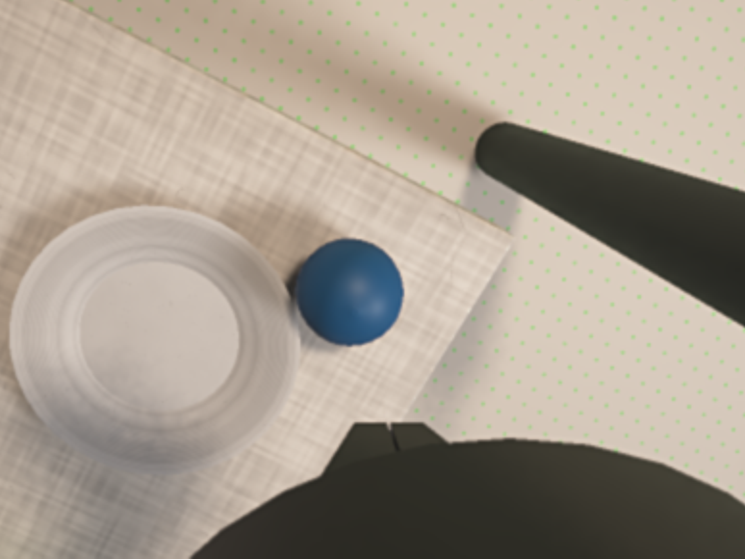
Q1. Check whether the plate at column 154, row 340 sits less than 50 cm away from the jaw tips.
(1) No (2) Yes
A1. 2

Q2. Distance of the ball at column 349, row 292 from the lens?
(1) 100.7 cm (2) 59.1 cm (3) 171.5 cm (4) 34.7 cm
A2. 4

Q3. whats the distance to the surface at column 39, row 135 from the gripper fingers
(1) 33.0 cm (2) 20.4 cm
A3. 1

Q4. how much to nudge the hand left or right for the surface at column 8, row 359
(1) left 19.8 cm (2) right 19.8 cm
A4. 1

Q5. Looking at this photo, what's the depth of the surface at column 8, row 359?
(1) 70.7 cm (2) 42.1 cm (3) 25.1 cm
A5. 2

